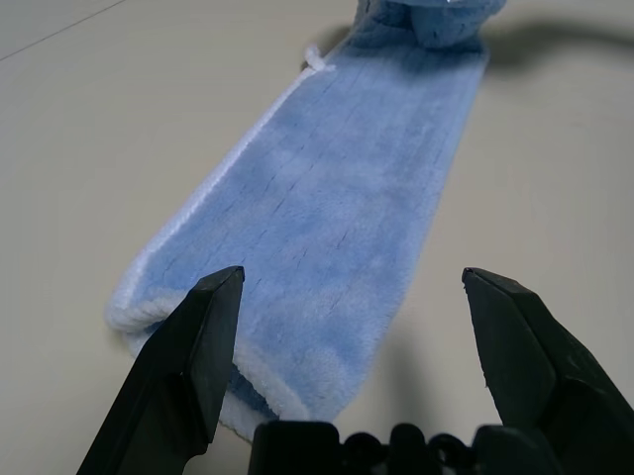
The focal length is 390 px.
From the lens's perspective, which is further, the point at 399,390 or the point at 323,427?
the point at 399,390

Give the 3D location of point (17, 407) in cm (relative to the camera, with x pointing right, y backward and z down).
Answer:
(-11.7, -15.3, 6.5)

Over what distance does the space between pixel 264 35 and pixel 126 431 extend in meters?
0.361

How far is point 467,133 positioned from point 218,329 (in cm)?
23.8

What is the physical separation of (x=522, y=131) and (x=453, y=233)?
0.118 meters

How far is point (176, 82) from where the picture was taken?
0.299m

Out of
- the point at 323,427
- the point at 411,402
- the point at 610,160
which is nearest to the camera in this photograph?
the point at 323,427

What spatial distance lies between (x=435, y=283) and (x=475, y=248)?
0.111 ft

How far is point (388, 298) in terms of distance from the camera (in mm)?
183

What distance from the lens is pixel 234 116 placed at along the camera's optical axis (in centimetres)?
27.3

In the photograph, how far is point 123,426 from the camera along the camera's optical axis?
0.064m

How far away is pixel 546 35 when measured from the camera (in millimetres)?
374

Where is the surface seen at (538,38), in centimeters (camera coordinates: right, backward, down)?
(21.0, -36.8, -19.3)

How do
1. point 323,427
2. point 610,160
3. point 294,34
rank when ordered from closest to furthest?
point 323,427, point 610,160, point 294,34

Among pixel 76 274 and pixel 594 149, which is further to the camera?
pixel 594 149

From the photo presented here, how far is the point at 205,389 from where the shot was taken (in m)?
0.085

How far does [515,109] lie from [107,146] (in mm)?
289

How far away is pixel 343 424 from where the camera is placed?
0.154 meters

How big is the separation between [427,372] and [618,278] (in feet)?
0.388

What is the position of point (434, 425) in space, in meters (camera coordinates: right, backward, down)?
(0.047, -0.155, 0.073)

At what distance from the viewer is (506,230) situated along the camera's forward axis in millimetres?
218

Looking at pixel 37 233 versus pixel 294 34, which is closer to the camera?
pixel 37 233

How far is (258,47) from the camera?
33.7 cm
